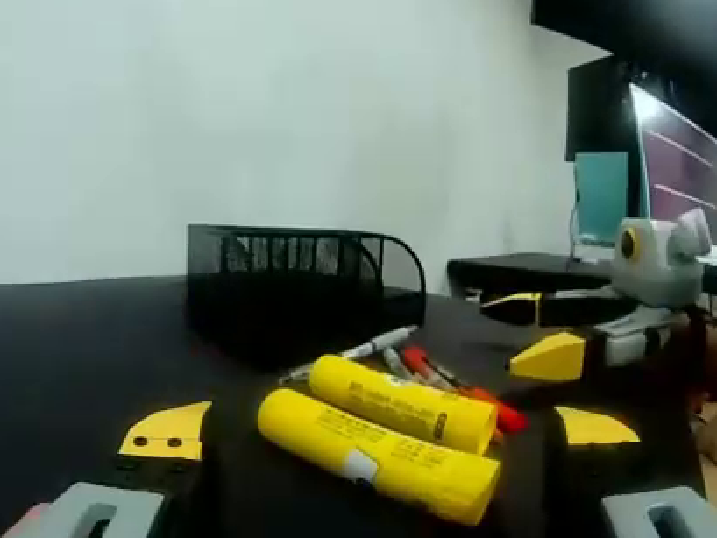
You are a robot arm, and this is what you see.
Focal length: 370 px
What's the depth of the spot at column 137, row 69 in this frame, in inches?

roughly 17.6 in

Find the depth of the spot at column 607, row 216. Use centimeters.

roughly 82.7 cm

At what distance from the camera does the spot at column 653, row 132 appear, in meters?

roughly 0.388 m

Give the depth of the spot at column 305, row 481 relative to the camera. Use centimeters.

roughly 14.4 cm

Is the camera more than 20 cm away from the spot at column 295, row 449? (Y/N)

N

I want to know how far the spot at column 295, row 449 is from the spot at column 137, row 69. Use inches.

roughly 23.1 in

